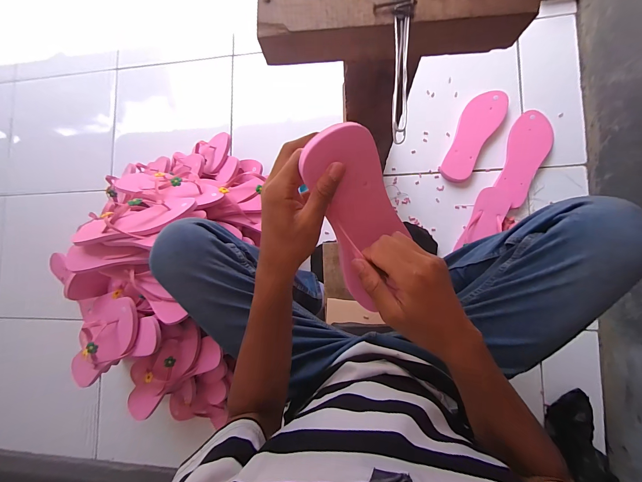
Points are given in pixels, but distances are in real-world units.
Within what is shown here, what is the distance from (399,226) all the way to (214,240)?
0.255 m

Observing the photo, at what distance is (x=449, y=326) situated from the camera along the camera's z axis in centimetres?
26.4

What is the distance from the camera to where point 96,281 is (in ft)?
2.147

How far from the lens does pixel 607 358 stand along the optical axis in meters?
0.640

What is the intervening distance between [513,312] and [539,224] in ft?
0.390

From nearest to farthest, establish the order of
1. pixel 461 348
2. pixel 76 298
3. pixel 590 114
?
1. pixel 461 348
2. pixel 76 298
3. pixel 590 114

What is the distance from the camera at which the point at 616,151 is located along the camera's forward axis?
62.6 cm

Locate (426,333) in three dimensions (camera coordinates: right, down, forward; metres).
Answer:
(0.097, 0.085, 0.267)

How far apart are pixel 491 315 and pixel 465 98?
61.9 cm

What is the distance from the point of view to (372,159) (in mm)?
279

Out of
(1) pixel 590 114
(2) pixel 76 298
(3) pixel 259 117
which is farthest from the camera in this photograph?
(3) pixel 259 117

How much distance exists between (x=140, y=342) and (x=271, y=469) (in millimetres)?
457

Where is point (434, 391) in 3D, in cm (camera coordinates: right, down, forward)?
(16.8, 22.2, 42.9)

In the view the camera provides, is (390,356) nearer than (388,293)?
No

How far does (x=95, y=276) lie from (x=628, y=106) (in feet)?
3.940

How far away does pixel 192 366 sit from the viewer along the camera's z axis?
2.114ft

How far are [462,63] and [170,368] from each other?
1015 mm

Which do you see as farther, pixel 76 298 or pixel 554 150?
pixel 554 150

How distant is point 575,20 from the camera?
72.3cm

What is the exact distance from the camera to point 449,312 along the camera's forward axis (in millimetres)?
268

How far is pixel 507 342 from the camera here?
0.388m

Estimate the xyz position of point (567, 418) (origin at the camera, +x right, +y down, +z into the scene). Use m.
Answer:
(0.531, 0.383, 0.622)
